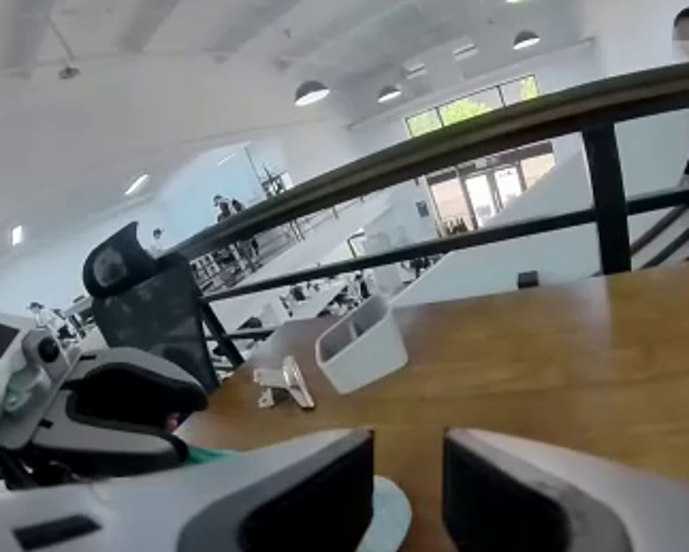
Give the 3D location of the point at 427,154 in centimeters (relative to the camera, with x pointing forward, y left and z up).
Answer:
(56.5, -15.2, 23.0)

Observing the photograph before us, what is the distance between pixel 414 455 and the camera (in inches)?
11.92

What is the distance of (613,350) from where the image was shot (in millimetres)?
277

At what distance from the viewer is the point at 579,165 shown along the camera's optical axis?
1525 millimetres

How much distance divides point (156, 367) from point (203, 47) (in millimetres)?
5439

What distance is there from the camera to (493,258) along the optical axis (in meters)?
2.159

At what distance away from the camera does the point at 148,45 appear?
344.3 centimetres

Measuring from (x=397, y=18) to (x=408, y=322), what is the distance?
5744mm

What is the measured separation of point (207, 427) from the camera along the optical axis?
528 millimetres

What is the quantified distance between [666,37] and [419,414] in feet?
14.226

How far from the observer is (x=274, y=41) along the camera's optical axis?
4426 mm

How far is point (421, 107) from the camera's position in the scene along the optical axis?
5.781 metres

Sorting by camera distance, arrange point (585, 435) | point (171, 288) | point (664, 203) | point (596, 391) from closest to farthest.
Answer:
point (585, 435) < point (596, 391) < point (664, 203) < point (171, 288)

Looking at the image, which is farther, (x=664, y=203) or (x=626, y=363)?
(x=664, y=203)

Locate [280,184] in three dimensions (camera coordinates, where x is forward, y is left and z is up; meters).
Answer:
(5.760, 1.185, 1.650)

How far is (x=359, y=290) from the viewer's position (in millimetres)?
5833

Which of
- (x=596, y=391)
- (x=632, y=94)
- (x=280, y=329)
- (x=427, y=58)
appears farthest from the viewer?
(x=427, y=58)

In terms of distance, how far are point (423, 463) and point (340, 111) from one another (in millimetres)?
7181

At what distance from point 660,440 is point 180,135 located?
553.2 cm

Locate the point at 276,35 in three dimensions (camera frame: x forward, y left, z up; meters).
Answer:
(4.267, 1.173, 3.649)

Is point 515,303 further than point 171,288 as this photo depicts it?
No

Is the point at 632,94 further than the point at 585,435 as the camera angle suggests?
Yes

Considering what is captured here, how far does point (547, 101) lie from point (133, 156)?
5.222 m
